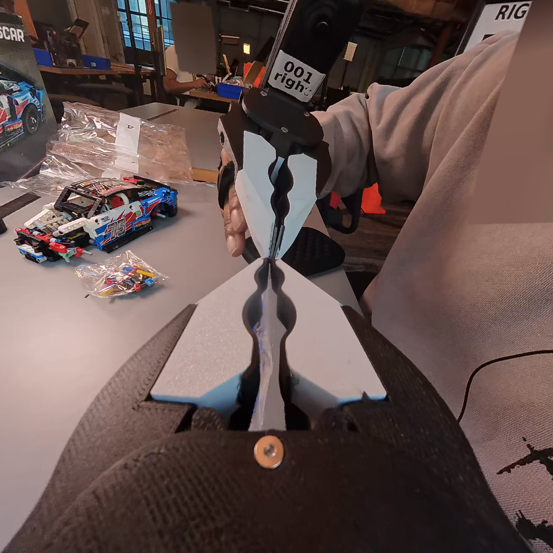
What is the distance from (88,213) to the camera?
1.184 feet

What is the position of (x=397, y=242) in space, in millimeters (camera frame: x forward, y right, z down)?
(310, 149, -41)

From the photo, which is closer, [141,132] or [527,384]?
[527,384]

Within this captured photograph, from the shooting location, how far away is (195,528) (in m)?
0.039

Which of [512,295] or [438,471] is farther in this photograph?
[512,295]

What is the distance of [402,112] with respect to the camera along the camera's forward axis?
340 mm

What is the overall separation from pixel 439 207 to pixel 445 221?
1.9 centimetres

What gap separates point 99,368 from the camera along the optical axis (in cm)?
23.5

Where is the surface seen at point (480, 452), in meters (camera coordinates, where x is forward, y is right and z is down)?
(0.173, 0.143, 0.124)

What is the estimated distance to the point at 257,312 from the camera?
0.107 metres

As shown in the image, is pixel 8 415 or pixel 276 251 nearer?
pixel 276 251

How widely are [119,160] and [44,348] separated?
1.310 ft

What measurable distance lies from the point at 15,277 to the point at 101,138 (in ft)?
1.088

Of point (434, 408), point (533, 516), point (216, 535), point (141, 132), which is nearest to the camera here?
point (216, 535)

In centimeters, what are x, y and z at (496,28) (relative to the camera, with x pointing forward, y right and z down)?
(52.8, 44.5, -50.3)

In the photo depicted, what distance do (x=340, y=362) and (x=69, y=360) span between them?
0.929 feet

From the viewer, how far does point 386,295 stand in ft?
1.013

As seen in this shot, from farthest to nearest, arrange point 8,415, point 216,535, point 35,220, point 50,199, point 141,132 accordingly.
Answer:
1. point 141,132
2. point 50,199
3. point 35,220
4. point 8,415
5. point 216,535

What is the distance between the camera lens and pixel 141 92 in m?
3.677

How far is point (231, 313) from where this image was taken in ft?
0.300

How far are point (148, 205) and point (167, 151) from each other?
0.196 metres

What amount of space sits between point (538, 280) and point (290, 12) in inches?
9.31

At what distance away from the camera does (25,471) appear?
16.9cm
